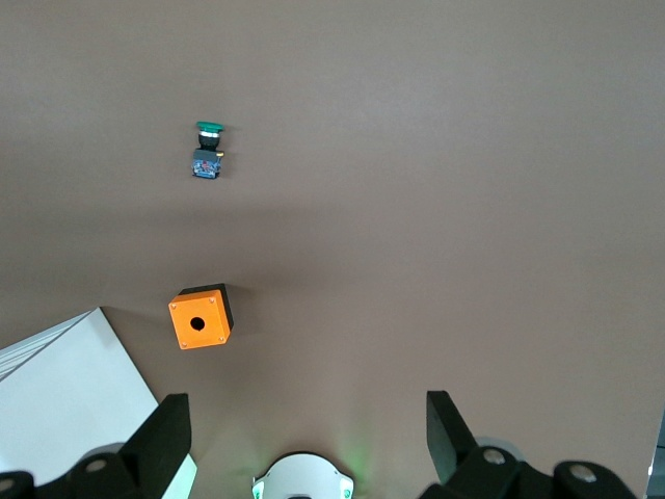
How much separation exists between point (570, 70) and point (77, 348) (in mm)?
823

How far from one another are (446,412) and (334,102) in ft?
1.756

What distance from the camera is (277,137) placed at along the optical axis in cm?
60.0

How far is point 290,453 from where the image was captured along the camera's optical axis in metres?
0.749

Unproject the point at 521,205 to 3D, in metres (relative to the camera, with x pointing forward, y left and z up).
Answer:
(0.637, -0.296, 0.073)

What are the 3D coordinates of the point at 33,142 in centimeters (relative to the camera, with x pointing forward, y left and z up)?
(59.2, 44.8, 16.1)

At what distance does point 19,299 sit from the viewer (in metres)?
0.652

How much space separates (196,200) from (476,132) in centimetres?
43.9

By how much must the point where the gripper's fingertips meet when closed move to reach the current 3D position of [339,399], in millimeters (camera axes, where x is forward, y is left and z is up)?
(557, -19, -207)

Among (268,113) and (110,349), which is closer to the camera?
(268,113)

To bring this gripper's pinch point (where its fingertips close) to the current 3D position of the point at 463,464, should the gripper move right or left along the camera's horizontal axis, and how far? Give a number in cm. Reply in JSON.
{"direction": "right", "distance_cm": 4.4}

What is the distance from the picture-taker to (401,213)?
0.635 metres

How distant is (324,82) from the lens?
581 millimetres

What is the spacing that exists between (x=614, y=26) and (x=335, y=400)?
72.9cm

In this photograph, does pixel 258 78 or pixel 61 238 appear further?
pixel 61 238

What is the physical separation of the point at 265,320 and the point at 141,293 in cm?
20.7

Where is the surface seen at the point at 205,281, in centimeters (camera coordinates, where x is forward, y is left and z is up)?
(65.5, 21.1, -4.9)

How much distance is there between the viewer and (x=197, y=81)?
0.577 metres

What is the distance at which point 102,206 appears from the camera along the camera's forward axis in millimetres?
619

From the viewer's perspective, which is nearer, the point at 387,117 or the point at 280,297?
the point at 387,117

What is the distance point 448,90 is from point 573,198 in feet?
0.869

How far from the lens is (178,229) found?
632 mm

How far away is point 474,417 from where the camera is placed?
738 mm

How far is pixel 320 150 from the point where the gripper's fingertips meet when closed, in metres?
0.491

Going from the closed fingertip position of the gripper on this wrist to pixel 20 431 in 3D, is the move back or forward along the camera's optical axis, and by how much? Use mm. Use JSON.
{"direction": "forward", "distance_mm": 273}
